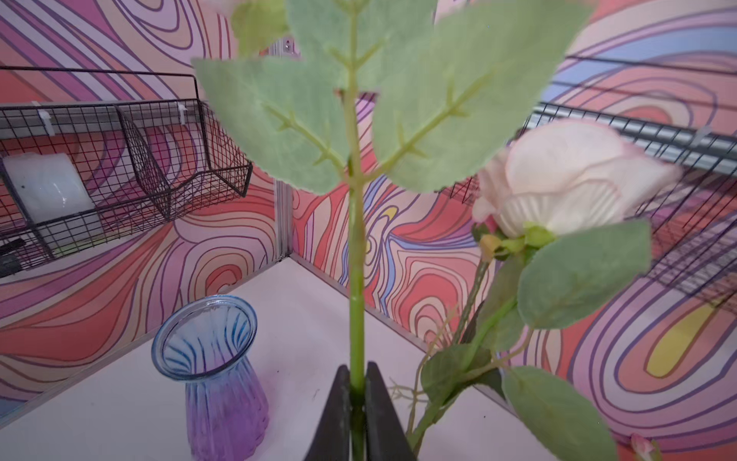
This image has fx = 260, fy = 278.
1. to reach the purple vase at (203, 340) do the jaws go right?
no
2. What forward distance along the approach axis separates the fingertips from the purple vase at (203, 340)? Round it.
6 in
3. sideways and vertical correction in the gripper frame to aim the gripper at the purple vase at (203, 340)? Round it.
7 in left, 6 in down
